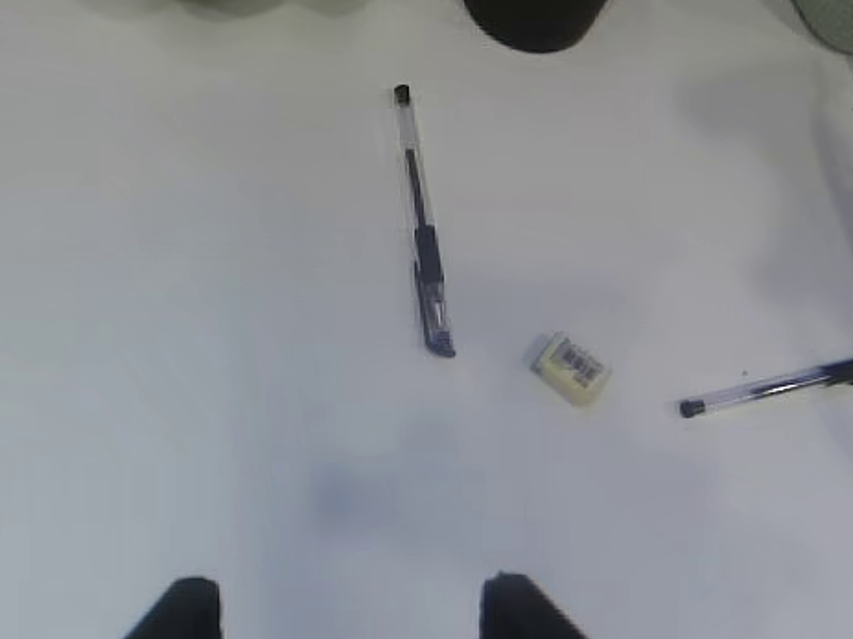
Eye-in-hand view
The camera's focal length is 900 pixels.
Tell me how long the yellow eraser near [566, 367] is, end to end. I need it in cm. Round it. 3
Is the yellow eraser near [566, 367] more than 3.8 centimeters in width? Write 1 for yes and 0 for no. 0
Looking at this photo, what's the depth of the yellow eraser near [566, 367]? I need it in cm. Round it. 43
